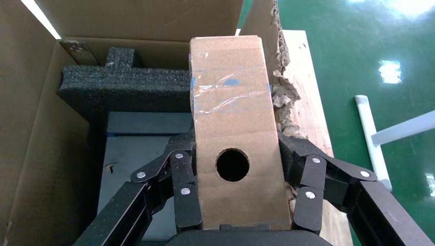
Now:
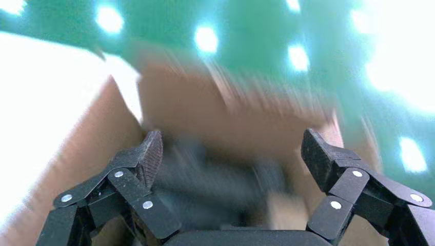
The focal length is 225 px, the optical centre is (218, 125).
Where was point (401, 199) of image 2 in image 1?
on the gripper
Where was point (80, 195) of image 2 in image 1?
on the gripper
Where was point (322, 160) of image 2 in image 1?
on the gripper
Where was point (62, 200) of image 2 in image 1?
on the gripper
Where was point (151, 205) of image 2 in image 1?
on the gripper
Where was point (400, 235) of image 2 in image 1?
on the gripper
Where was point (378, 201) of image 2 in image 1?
on the gripper
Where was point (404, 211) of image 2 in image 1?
on the gripper
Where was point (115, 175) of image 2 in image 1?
on the gripper
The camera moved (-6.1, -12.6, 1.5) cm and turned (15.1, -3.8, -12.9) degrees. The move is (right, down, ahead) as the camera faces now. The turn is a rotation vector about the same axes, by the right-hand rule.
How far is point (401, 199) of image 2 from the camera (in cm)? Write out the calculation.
Same point in image 1: it moves with the camera, so can't triangulate
Depth ≈ 8.6 cm
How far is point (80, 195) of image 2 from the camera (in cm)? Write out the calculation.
Same point in image 1: it moves with the camera, so can't triangulate
Depth ≈ 8.8 cm
